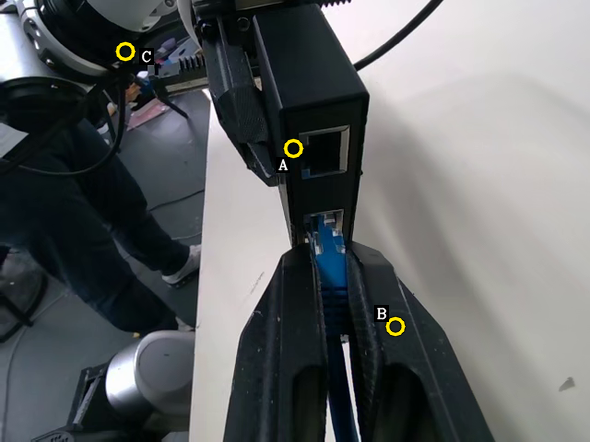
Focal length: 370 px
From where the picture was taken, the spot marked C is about 23 cm away.
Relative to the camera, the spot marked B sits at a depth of 6 cm.
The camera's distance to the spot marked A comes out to 8 cm.
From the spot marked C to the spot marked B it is 25 cm.
